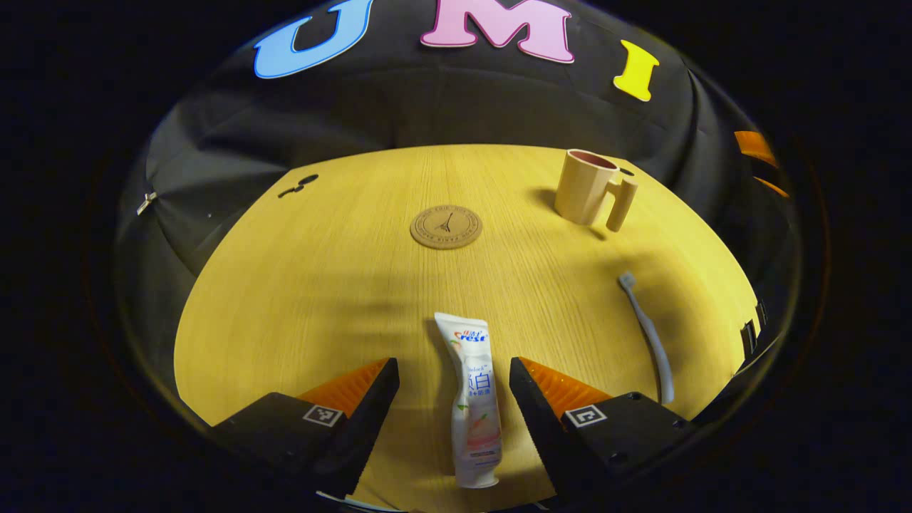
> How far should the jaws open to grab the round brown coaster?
I'd say 8.9 cm.
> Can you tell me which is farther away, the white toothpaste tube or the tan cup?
Farther: the tan cup
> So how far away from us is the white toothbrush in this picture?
It's 21.7 cm away.
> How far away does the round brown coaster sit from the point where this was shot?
Roughly 28.6 cm.
